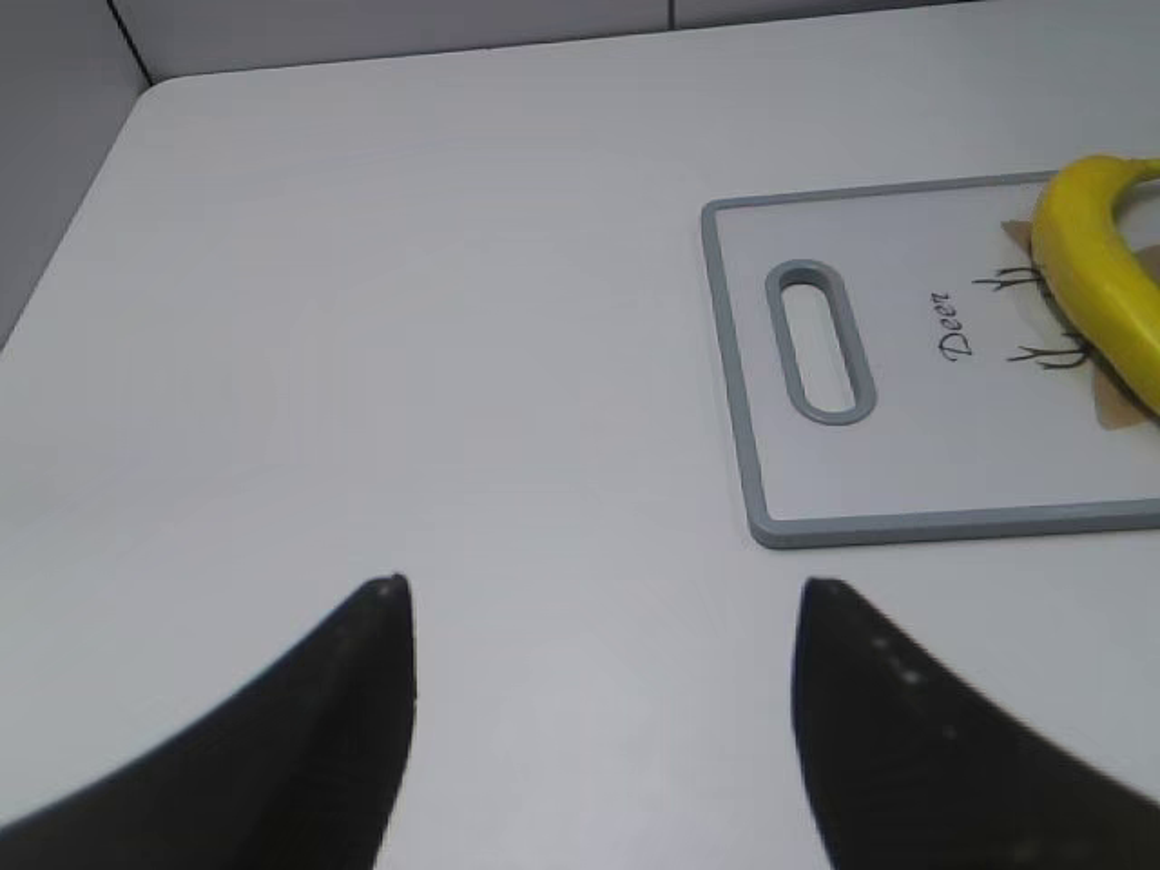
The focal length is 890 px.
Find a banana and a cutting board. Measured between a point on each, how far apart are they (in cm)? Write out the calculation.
Banana: at (1097, 280), depth ≈ 40.5 cm
Cutting board: at (928, 403), depth ≈ 41.0 cm
Difference across the image ≈ 9.2 cm
Depth difference = 41.0 - 40.5 = 0.5 cm
Straight-line distance = √(difference across the image² + depth difference²) = √(9.2² + 0.5²) = 9.2 cm
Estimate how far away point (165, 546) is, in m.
0.40
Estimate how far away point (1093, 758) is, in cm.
31.4
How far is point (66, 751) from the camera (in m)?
0.34
